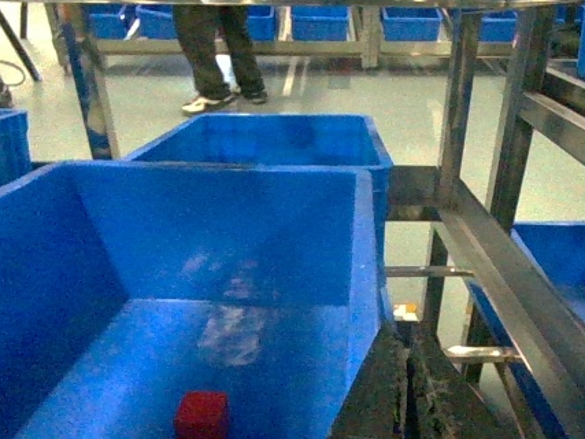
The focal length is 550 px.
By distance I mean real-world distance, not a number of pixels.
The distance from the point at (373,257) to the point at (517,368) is 320 mm.
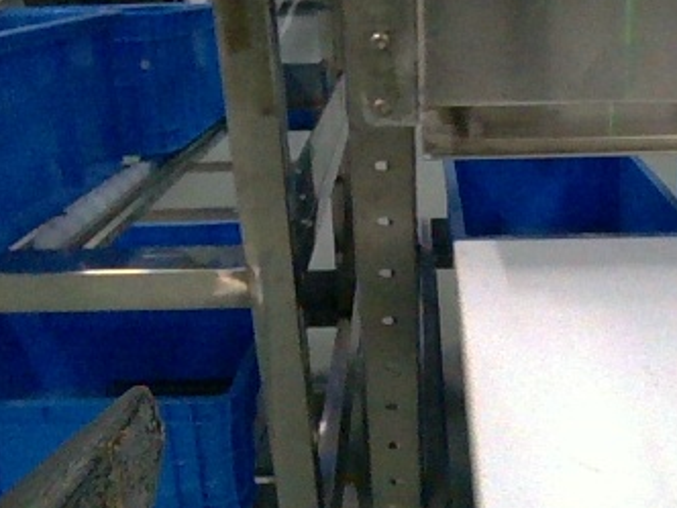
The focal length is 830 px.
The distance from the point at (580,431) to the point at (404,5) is 309 mm.
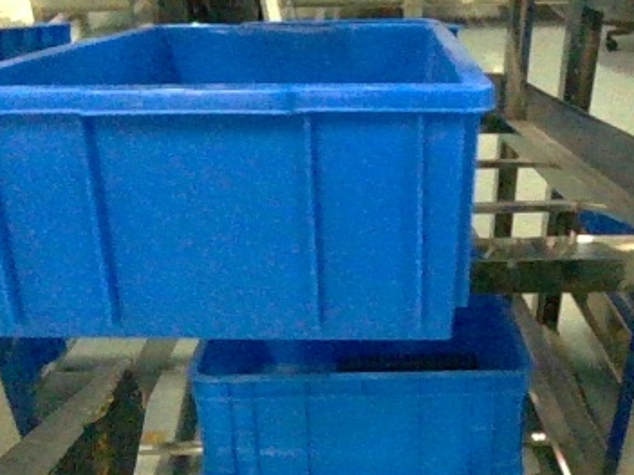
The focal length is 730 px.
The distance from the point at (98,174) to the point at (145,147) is 35 mm.
